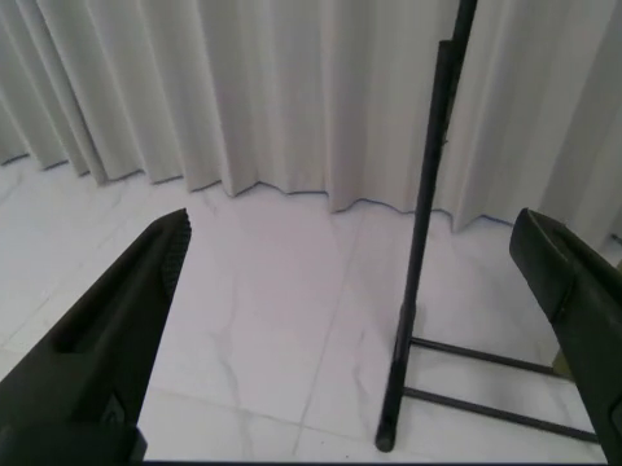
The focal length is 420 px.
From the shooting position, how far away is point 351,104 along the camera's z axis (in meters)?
1.244

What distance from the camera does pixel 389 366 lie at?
99.8cm

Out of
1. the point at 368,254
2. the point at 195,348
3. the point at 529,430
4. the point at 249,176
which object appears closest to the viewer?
the point at 529,430

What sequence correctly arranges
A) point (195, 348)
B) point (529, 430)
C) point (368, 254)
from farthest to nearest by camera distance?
point (368, 254) → point (195, 348) → point (529, 430)

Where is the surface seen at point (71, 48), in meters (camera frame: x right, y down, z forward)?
(-0.740, -0.573, 1.298)

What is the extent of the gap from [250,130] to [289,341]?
2.418ft

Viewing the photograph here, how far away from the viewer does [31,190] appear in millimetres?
1574

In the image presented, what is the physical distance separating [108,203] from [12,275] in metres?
0.385

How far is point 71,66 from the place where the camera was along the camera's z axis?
1.330m

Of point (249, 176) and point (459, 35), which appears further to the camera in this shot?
point (249, 176)

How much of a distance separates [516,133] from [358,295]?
65.2cm

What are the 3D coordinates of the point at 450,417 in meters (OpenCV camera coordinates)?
(0.304, 0.402, 0.897)

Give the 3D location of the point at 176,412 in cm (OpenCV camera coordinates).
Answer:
(-29.3, 39.5, 91.6)

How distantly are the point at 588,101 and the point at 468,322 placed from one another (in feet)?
2.141

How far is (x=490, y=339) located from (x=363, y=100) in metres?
0.760

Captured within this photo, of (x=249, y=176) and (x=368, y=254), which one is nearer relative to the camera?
(x=368, y=254)

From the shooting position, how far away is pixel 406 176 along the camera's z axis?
1.352 metres

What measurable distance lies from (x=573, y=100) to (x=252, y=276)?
0.983m

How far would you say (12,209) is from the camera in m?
1.487

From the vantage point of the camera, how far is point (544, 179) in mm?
1209

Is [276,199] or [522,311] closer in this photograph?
[522,311]

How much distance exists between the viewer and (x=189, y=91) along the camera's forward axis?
4.415ft

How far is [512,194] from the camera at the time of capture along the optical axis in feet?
4.289
